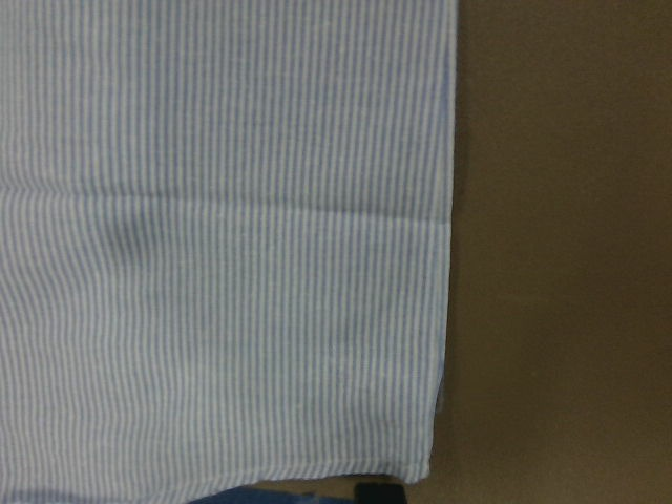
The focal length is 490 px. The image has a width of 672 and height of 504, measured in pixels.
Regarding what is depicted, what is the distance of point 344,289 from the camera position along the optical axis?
0.15 meters

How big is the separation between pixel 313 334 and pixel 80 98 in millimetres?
99

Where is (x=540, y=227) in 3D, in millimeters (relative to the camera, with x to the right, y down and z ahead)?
(60, -7, 144)

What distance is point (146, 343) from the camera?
0.15 m

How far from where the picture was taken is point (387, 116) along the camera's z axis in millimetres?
140

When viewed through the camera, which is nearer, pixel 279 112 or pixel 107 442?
pixel 279 112

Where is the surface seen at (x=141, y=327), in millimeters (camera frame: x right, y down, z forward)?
(-62, 24, 154)

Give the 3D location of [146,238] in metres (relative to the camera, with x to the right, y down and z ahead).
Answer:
(-0.058, -0.004, 0.148)

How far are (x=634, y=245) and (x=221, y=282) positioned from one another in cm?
12.5

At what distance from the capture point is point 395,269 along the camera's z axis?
0.15 metres

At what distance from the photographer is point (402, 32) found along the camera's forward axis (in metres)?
0.14

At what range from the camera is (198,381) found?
15.6cm

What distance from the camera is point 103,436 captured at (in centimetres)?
16.2

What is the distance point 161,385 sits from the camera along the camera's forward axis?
0.516 ft

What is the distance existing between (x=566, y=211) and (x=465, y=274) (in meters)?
0.03

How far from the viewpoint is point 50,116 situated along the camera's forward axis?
14.4cm

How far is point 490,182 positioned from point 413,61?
41mm

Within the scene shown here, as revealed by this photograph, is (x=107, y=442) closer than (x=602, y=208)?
No

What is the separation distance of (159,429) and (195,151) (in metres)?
0.09

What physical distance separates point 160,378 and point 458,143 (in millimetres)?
119
